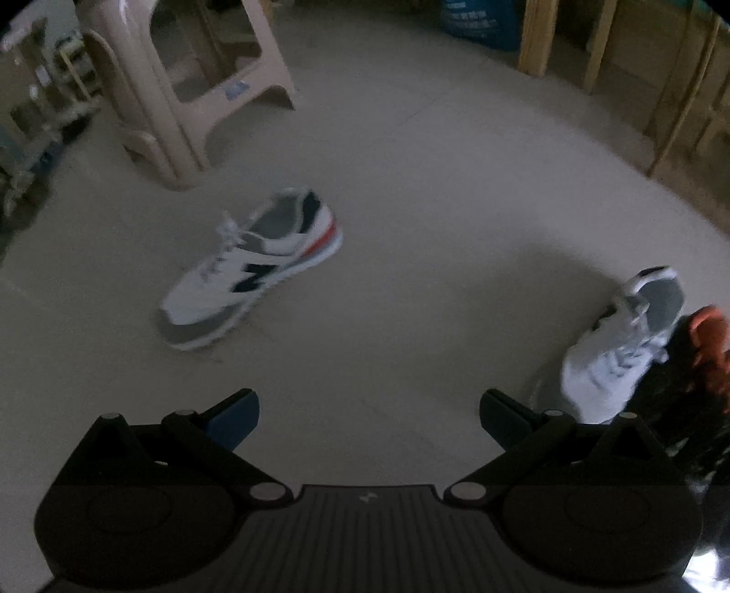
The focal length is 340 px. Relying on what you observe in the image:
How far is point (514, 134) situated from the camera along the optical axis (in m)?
0.56

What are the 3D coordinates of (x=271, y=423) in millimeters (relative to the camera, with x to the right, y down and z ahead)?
(-114, 133, 375)

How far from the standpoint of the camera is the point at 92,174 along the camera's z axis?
27.23 inches

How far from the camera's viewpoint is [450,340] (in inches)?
15.77

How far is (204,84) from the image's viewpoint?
69.5 cm

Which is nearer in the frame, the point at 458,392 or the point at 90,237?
the point at 458,392

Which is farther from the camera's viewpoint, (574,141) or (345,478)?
(574,141)

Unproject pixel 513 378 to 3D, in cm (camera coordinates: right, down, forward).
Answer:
(16.9, 8.1, 37.3)

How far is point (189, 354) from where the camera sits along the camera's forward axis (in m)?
0.42

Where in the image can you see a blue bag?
(484, 23)

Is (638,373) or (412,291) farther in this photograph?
(412,291)

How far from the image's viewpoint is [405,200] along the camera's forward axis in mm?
500

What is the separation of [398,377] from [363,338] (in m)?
0.06

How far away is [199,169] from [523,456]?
69.8 cm

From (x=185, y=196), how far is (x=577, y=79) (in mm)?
1059

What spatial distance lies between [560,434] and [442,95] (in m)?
0.76

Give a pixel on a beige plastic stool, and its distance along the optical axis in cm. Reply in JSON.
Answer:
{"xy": [190, 118], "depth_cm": 48.3}

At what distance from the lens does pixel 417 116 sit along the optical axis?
1.959 feet

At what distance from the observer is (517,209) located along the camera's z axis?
477 mm
